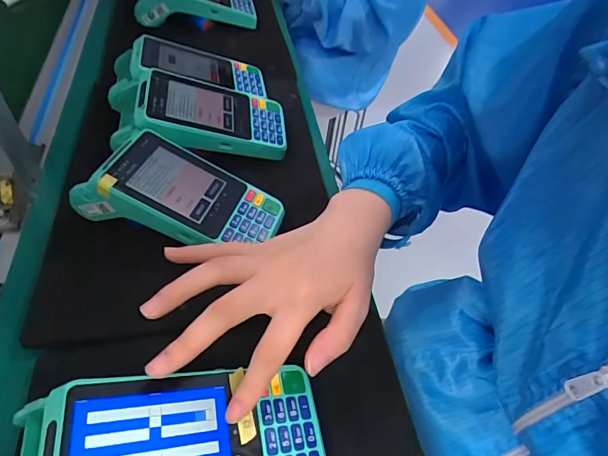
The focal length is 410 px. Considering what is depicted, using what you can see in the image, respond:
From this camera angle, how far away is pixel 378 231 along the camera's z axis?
296mm

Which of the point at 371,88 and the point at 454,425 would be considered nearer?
the point at 454,425

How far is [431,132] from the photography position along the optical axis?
36.6 centimetres

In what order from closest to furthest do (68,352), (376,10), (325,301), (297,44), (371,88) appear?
(325,301), (68,352), (376,10), (297,44), (371,88)

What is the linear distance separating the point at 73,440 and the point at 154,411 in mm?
40

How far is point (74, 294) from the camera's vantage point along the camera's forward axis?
328mm

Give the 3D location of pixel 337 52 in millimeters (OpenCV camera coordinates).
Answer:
(77, -399, 927)

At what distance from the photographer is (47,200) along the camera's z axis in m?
0.416

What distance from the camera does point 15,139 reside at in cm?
37.4

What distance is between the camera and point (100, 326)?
31.1 cm

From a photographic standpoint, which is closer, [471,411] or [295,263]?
[295,263]

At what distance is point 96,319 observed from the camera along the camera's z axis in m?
0.314

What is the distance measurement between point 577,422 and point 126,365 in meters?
0.292

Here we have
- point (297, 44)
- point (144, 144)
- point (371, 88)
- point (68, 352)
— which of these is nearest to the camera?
point (68, 352)

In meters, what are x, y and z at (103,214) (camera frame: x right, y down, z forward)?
(-0.172, -0.012, 0.349)

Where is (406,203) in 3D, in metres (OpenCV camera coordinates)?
(0.081, -0.019, 0.324)

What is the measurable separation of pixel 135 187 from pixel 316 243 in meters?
0.161

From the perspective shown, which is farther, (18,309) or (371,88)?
(371,88)

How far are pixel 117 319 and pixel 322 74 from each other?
763 millimetres

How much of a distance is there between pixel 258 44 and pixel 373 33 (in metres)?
0.239

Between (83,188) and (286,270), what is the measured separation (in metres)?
0.198

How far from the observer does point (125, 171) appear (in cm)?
33.3

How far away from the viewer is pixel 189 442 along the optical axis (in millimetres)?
223
